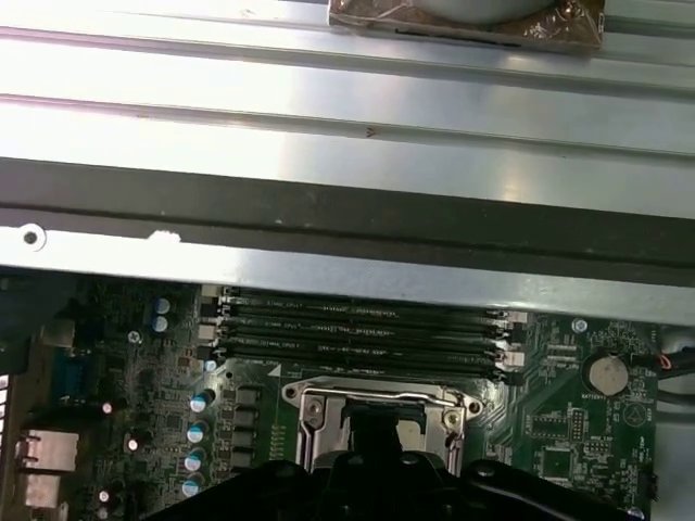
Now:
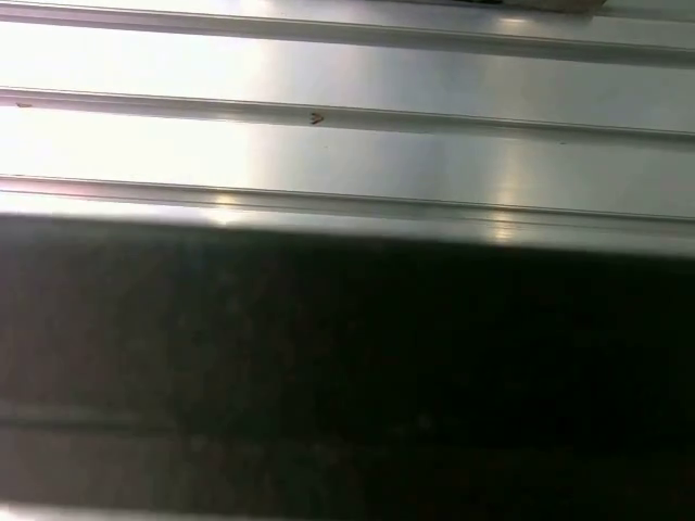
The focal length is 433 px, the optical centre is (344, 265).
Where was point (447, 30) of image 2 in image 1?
[475, 66]
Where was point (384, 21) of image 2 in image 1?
[425, 57]
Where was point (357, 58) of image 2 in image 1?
[401, 86]
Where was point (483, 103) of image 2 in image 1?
[502, 125]
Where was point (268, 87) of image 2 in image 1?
[332, 107]
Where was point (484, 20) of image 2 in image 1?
[507, 59]
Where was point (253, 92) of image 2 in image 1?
[320, 111]
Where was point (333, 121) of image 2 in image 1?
[383, 134]
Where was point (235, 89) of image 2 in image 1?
[305, 108]
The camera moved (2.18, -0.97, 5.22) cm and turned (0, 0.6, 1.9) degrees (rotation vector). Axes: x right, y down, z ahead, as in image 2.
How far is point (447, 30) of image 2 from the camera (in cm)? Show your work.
Same point in image 1: (475, 66)
Lens distortion: small
With the camera's turn undone = (475, 66) rotated by (0, -0.6, -1.9) degrees = (463, 62)
Parallax in y = 62 − 30 = 32 px
Pixels from centre = 62 − 265 = -203 px
Depth = (focal length × move down − pixels from centre × move ahead) / parallax = (433 × (-0.97) − (-203) × 5.22) / 32 = (-420.01 − (-1059.66)) / 32 = 639.65 / 32 = 20.0 cm
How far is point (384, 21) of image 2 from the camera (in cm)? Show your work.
Same point in image 1: (425, 57)
Lens distortion: small
With the camera's turn undone = (425, 57) rotated by (0, -0.6, -1.9) degrees = (413, 55)
Parallax in y = 55 − 21 = 34 px
Pixels from centre = 55 − 265 = -210 px
Depth = (focal length × move down − pixels from centre × move ahead) / parallax = (433 × (-0.97) − (-210) × 5.22) / 34 = (-420.01 − (-1096.2)) / 34 = 676.19 / 34 = 19.9 cm
